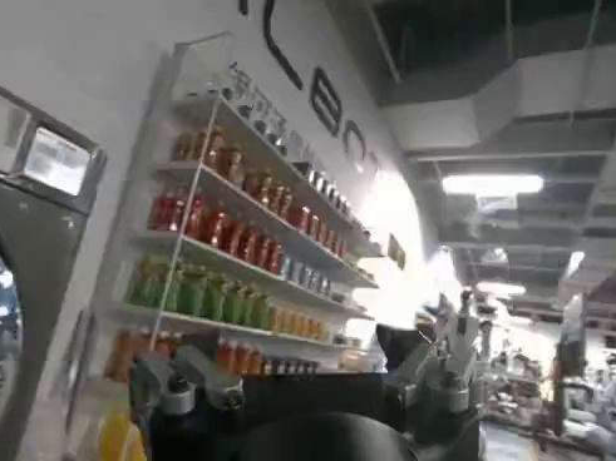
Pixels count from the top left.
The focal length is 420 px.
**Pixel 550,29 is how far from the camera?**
Maybe 4752 millimetres.

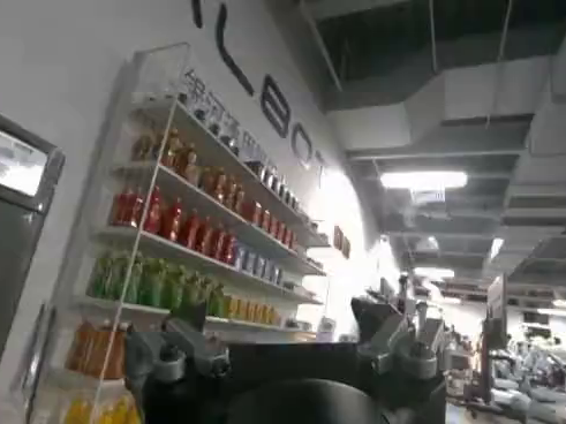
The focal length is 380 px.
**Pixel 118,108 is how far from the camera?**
Maybe 2045 millimetres.

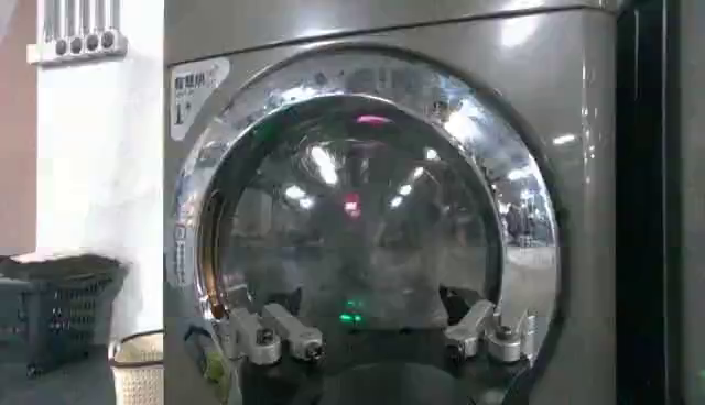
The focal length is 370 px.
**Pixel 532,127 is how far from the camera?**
Maybe 434 millimetres.

